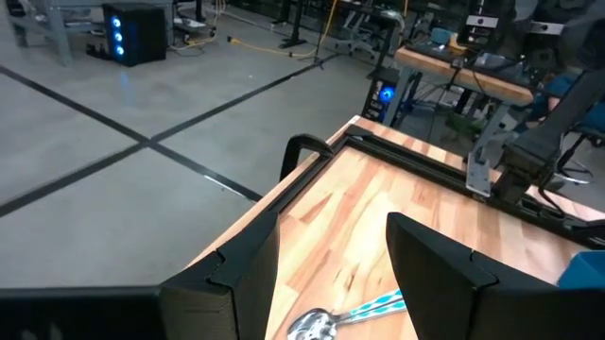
Query: Distance between end-effector fingertips and the silver spoon in cm? Use a full sentence.
Result: Right now, the silver spoon is 28.5 cm from the gripper tips.
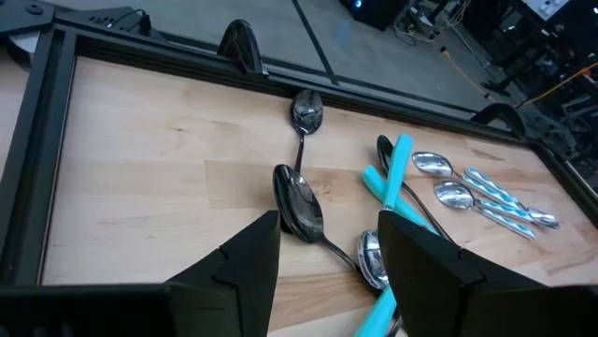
Query: Distance between end-effector fingertips and the dark spoon located at 297,204 in cm? Use a full sentence.
Result: Right now, the dark spoon located at 297,204 is 12.1 cm from the gripper tips.
